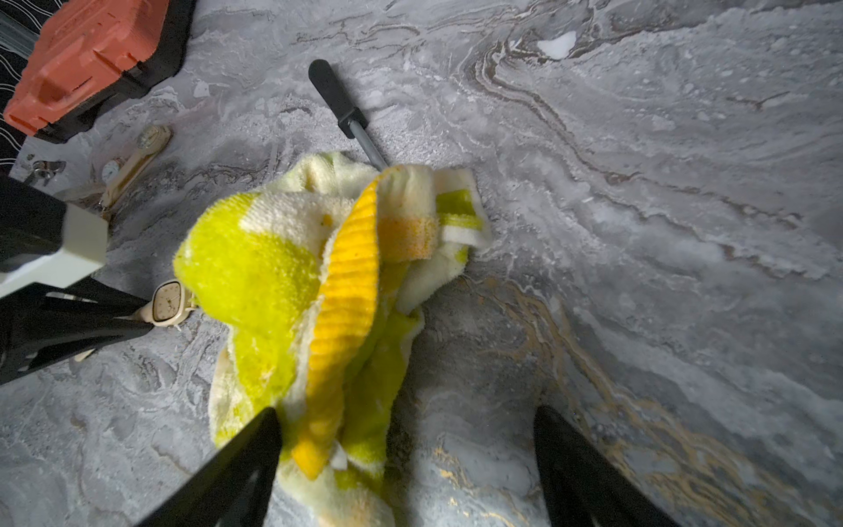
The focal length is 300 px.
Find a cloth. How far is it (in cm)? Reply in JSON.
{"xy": [314, 260], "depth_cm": 11.6}
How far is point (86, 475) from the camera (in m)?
0.23
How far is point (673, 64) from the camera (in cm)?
15.6
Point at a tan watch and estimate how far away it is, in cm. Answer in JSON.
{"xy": [171, 306], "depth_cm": 23.5}
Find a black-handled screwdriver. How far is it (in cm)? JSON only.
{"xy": [352, 123], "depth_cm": 21.5}
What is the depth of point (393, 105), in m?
0.22
